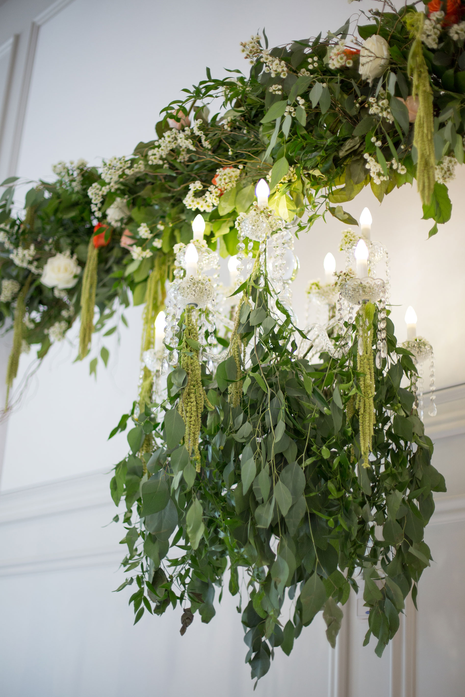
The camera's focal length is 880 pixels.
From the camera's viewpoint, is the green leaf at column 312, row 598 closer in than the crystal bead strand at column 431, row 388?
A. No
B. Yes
B
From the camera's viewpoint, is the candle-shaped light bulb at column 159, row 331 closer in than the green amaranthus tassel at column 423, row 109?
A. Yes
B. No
B
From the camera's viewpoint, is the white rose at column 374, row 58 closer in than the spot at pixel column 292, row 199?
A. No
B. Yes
B
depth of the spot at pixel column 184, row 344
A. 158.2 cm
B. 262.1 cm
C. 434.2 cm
A
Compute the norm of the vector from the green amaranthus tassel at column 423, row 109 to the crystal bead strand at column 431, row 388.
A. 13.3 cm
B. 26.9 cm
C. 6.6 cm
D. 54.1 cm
D
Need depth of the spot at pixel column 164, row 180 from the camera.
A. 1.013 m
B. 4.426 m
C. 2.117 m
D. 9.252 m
C
